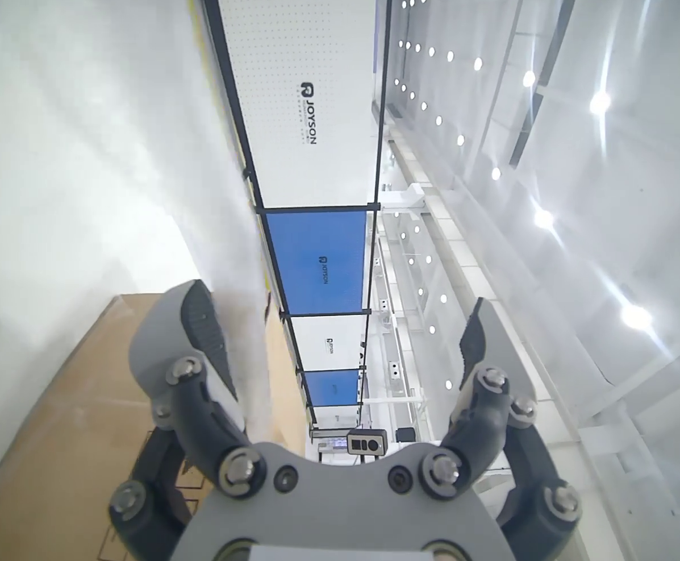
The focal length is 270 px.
Prompt: Compute the depth of the box at pixel (60,415) in camera coordinates.
Response: Approx. 0.18 meters

Prompt: The box at pixel (60,415) from the surface at (522,193), distance?
Response: Approx. 6.65 meters

Prompt: The surface at (393,185) is how far from the surface at (437,194)?
Response: Approx. 1.29 meters

Prompt: Compare the depth of the surface at (551,87) and the surface at (522,193); which is closer to the camera?
Response: The surface at (551,87)

Prompt: Estimate the camera's range to the surface at (299,17).
Response: Approx. 1.56 meters

Prompt: Depth of the surface at (393,185) from the viewer?
Response: Approx. 8.07 meters

Prompt: The surface at (437,194) — depth?
Response: Approx. 7.53 meters

Prompt: How far back from the lens is the surface at (337,318)?
Response: Approx. 3.38 meters

